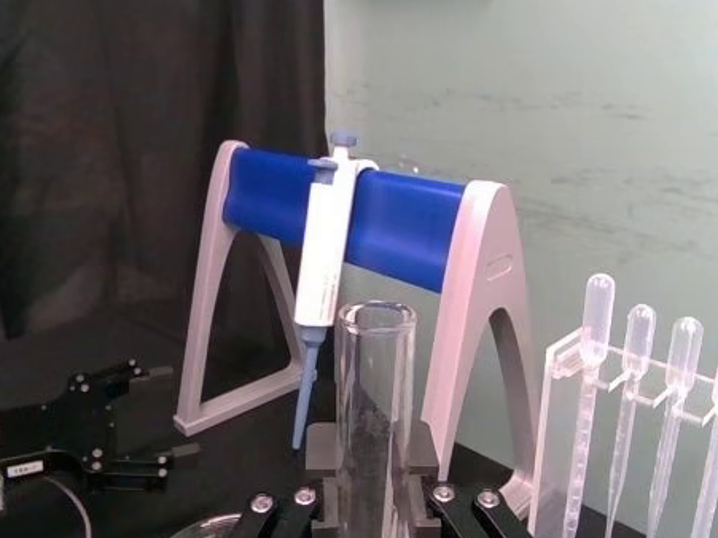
Comparing how far the spot at pixel (258,365) and the spot at pixel (704,534) are from the camera, the nearer is the spot at pixel (704,534).
Along the camera's viewing axis, the spot at pixel (558,344) is 37.2cm out.
The camera is separated from the spot at pixel (712,276) by 69.0cm.
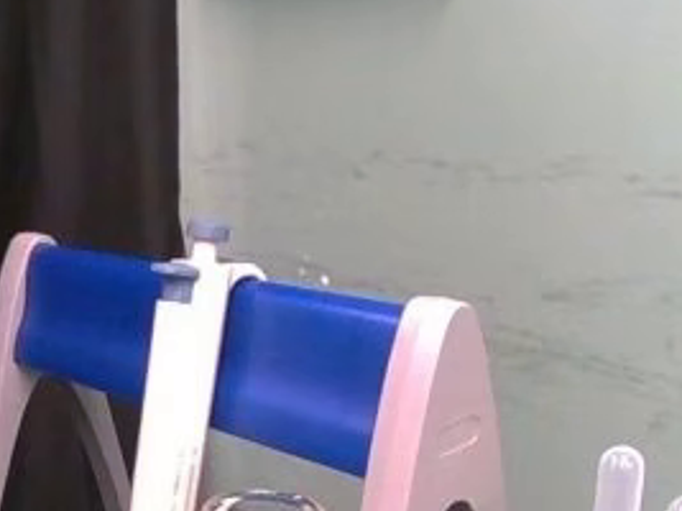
Comparing how far the spot at pixel (591,162) and the spot at pixel (415,461) are from the camera, the nearer is the spot at pixel (415,461).
Along the camera's viewing axis, the spot at pixel (6,152) is 88.1cm out.
The camera is separated from the spot at pixel (266,410) by 42.9cm.
